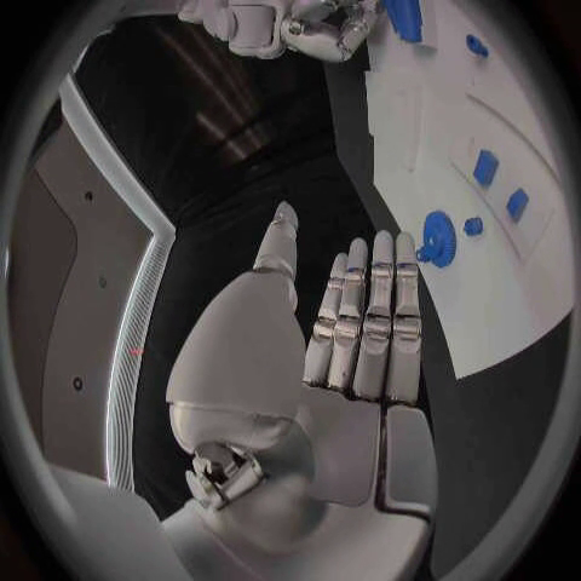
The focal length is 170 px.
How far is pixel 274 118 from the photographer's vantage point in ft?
2.952

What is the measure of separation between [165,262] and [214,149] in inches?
40.52

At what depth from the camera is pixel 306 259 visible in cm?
85.8

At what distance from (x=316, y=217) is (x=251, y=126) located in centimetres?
73.8

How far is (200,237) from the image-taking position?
50.94 inches

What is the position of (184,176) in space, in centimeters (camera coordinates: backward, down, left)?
(-113.4, -81.2, 95.2)

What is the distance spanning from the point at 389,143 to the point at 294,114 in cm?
96.8

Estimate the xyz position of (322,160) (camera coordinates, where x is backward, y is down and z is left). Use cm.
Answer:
(-111.8, -81.8, -24.0)

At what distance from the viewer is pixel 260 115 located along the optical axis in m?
0.880

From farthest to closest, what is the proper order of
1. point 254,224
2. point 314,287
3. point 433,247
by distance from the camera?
point 254,224, point 314,287, point 433,247

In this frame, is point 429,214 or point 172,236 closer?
point 429,214

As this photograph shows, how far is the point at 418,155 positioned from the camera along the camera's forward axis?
0.168 metres

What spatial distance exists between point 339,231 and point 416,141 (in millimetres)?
703

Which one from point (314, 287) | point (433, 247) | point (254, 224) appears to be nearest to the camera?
point (433, 247)

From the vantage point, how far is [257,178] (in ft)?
4.096

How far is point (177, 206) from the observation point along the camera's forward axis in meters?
1.350

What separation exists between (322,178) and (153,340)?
1.707m

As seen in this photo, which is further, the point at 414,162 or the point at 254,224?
the point at 254,224

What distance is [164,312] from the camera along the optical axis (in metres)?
1.133

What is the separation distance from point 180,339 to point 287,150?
1.355 m

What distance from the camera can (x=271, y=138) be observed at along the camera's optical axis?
3.326ft

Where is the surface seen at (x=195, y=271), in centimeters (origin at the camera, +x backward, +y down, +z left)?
(-114.9, -11.6, 75.6)

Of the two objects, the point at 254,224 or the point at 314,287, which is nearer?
the point at 314,287
